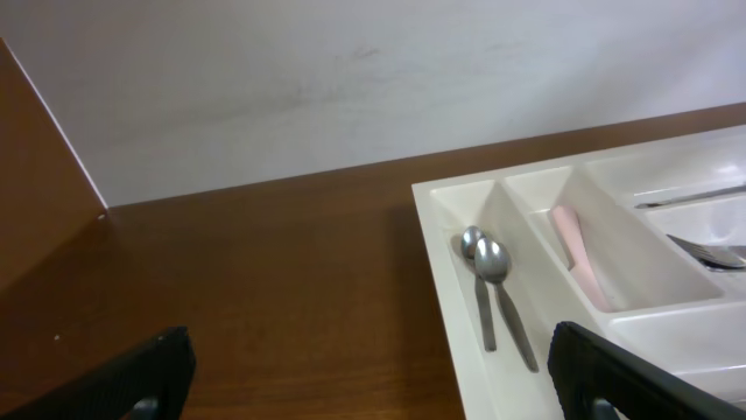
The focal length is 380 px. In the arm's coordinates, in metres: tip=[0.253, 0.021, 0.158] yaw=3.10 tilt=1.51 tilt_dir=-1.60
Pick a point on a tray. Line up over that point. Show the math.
Tray: pixel (449, 263)
Where the gripper would land: below the picture
Offset right in the picture ≈ 0.039 m
Offset up in the picture ≈ 0.172 m
Picture right, in the arm's axes = (cos(yaw), sin(yaw)) = (cos(3.10), sin(3.10)) = (-0.999, 0.042)
Picture up, in the arm's axes = (-sin(yaw), cos(yaw)) = (-0.042, -0.999)
Move = offset right × picture right + offset up × picture up = 0.039 × (-0.999, 0.042) + 0.172 × (-0.042, -0.999) = (-0.046, -0.170) m
Target = tip + move = (0.253, 0.021) + (-0.046, -0.170) = (0.207, -0.149) m
Length of the move = √((-0.046)² + (-0.170)²) = 0.176 m
Lined up already (within 0.02 m)? 0.176 ≥ 0.02, so no
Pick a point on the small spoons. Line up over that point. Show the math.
Small spoons: pixel (491, 259)
Where the gripper would land: below the picture
Offset right in the picture ≈ 0.080 m
Offset up in the picture ≈ 0.210 m
Picture right, in the arm's axes = (cos(yaw), sin(yaw)) = (cos(3.10), sin(3.10)) = (-0.999, 0.042)
Picture up, in the arm's axes = (-sin(yaw), cos(yaw)) = (-0.042, -0.999)
Move = offset right × picture right + offset up × picture up = 0.080 × (-0.999, 0.042) + 0.210 × (-0.042, -0.999) = (-0.089, -0.206) m
Target = tip + move = (0.253, 0.021) + (-0.089, -0.206) = (0.164, -0.185) m
Length of the move = √((-0.089)² + (-0.206)²) = 0.224 m
Lined up already (within 0.02 m)? 0.224 ≥ 0.02, so no
